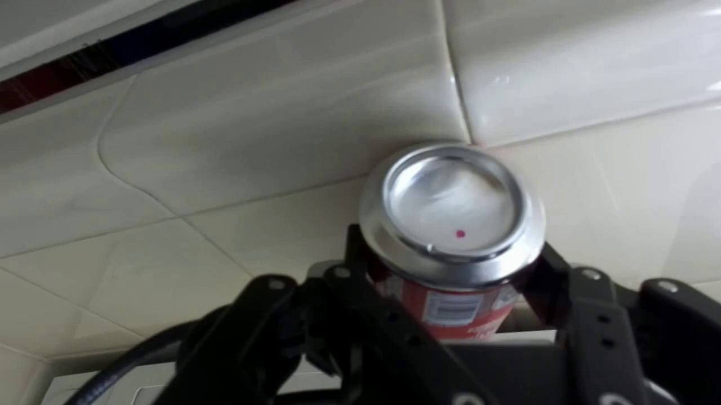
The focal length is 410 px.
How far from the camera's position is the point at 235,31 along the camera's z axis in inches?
7.89

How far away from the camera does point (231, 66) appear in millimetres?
174

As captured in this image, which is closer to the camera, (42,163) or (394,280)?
(394,280)

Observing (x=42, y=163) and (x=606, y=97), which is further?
(x=42, y=163)

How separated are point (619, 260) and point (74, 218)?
0.298 metres

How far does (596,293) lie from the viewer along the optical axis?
11.3 centimetres

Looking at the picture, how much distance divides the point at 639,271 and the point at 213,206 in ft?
0.800

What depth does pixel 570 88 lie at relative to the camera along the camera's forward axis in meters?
0.140

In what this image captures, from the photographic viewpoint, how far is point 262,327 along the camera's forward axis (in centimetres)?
9.7

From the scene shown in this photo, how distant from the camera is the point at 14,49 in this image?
0.755 ft

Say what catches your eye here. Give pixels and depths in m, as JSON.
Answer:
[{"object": "red drink can", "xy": [452, 241], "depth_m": 0.141}]

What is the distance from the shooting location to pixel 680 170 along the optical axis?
17.4 cm

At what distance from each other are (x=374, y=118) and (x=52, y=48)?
0.658 feet

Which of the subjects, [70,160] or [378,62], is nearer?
[378,62]

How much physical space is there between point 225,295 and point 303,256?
3.33 inches

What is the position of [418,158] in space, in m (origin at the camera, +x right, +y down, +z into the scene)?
(0.021, -0.017, 0.157)

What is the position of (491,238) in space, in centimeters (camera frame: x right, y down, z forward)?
(4.3, 1.2, 14.0)

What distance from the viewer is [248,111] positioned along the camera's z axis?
0.158 m
